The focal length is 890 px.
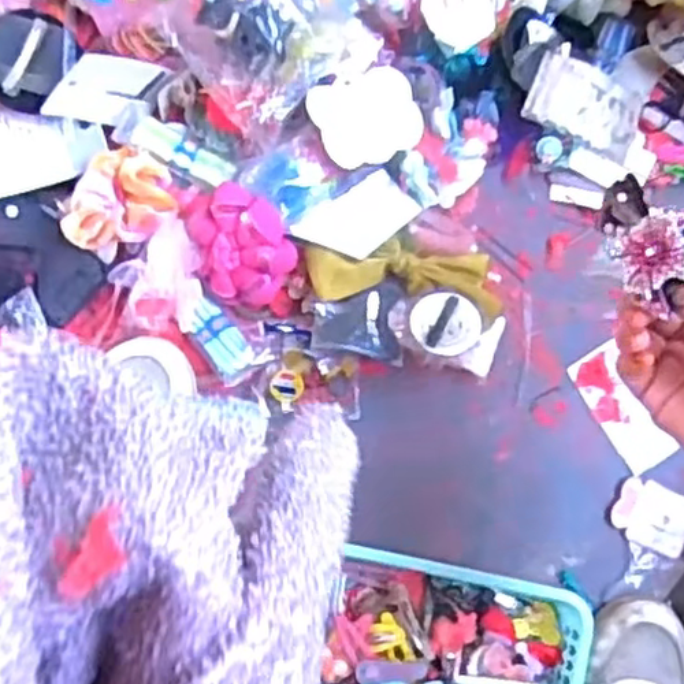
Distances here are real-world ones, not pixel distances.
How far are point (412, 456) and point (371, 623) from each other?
0.424 feet

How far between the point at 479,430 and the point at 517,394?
41 mm

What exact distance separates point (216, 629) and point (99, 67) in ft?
1.828

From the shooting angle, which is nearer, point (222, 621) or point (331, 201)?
point (222, 621)

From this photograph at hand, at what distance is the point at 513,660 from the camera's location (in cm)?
64.3

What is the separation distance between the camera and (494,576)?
2.159 ft

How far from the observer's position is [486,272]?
0.666 meters

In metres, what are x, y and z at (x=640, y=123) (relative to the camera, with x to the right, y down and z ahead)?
(0.240, -0.175, 0.711)

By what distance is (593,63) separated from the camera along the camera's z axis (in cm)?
71.1

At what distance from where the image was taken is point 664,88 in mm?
716

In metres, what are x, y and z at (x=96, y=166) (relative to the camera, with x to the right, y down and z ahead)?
(-0.166, -0.119, 0.629)

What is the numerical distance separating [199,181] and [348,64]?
0.452 ft

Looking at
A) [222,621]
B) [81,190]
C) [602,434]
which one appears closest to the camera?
[222,621]

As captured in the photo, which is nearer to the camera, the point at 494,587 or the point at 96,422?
the point at 96,422

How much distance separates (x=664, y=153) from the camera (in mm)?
710

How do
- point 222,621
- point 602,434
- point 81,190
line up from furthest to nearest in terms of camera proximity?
1. point 602,434
2. point 81,190
3. point 222,621

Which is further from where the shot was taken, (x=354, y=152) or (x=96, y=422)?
(x=354, y=152)

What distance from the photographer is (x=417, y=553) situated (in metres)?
0.676

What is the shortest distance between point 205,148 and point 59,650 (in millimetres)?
535

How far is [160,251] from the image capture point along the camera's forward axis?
633mm

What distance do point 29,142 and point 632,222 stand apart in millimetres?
433

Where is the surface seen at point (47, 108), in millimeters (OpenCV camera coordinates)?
(-198, -157, 631)

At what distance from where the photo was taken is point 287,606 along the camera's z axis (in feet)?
0.552
